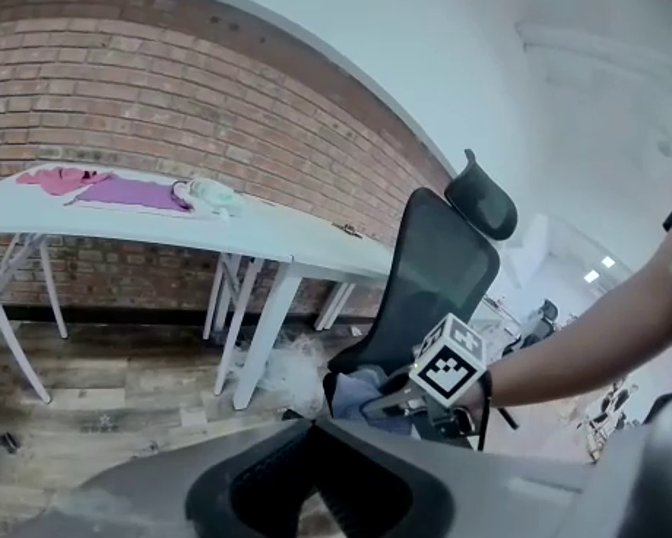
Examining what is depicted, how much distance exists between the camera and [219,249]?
1.253ft

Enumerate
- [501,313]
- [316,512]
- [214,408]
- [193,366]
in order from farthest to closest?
1. [501,313]
2. [193,366]
3. [214,408]
4. [316,512]

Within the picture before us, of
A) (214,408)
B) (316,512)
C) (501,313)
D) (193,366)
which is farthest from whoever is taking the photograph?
(501,313)

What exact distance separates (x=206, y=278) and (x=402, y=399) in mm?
1027

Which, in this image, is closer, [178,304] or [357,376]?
[357,376]

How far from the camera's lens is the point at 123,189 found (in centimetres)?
39.0

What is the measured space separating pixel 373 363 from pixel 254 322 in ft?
3.007

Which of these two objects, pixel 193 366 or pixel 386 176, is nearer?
pixel 193 366

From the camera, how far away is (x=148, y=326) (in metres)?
0.855

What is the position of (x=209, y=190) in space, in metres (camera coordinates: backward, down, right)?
(-0.479, -0.201, -0.296)

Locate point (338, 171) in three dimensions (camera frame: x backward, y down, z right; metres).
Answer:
(-1.091, -0.485, 0.018)

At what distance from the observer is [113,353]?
628 mm

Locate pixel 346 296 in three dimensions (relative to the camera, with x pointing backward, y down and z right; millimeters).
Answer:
(-1532, 187, 79)

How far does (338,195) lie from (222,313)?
2.850 ft

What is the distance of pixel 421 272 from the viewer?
0.582 metres

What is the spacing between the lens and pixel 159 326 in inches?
35.21

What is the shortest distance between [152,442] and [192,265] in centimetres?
76.6

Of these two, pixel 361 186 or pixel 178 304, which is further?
pixel 361 186

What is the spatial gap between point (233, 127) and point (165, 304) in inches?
34.14

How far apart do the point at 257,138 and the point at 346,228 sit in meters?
0.557

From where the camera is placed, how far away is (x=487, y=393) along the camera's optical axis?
0.735ft

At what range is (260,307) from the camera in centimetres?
124.9

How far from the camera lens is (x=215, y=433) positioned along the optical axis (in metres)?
0.603
